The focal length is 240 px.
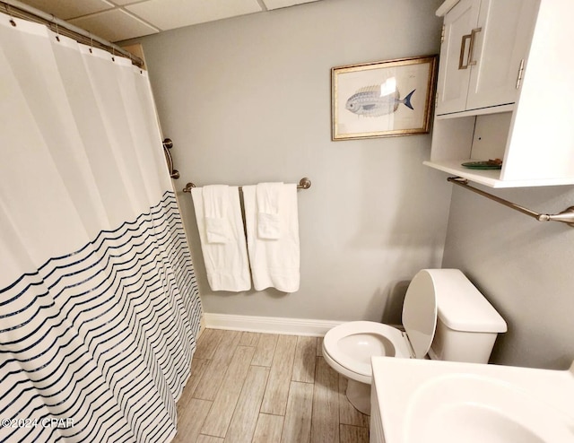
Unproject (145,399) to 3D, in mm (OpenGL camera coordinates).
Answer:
(-609, -768, -1030)

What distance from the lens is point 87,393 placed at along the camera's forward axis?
80 cm

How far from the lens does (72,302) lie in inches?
31.6

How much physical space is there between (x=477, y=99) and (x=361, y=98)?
57 centimetres

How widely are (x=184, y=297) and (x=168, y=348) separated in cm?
31

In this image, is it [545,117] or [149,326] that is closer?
[545,117]

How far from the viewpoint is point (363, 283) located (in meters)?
1.60

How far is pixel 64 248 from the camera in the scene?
2.59 ft

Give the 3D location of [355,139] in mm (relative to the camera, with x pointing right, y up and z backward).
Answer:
(377, 451, -1312)

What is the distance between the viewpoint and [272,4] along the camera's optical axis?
1.13 m

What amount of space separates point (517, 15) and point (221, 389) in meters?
2.04

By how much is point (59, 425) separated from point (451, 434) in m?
1.11

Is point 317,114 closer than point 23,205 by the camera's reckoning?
No

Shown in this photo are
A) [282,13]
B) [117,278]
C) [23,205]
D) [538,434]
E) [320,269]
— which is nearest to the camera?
[538,434]

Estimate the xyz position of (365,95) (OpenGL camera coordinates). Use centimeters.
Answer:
(40, 65, -122)

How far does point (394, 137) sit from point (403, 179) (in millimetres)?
238

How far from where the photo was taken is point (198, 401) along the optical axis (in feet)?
4.62

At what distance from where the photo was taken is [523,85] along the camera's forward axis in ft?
1.95

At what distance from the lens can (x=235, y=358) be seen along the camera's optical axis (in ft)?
5.47

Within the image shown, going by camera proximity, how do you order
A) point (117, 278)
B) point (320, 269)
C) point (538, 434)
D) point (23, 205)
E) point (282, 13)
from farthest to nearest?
point (320, 269)
point (282, 13)
point (117, 278)
point (23, 205)
point (538, 434)

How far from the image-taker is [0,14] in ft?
2.15

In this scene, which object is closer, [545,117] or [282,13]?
[545,117]

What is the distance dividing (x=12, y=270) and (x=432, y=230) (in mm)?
1784
